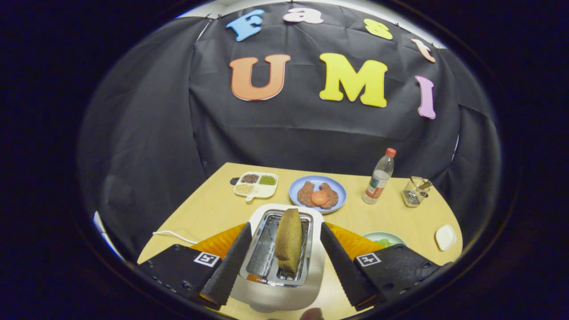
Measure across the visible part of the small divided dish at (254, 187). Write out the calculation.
Real size ≈ 16.6 cm
Edge pixels: (234, 186), (276, 186)
Size in the image = 276 − 234 = 42 px
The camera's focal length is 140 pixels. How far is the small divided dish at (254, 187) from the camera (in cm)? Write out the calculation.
Distance from the camera = focal length × real size ÷ size in the image = 140 × 16.6 ÷ 42 = 55.3 cm
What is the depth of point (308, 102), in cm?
64.4
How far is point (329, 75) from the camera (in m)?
0.564
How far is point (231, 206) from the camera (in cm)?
44.2
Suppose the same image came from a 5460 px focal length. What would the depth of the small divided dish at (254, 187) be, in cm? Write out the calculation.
Distance from the camera = focal length × real size ÷ size in the image = 5460 × 16.6 ÷ 42 = 2158.0 cm
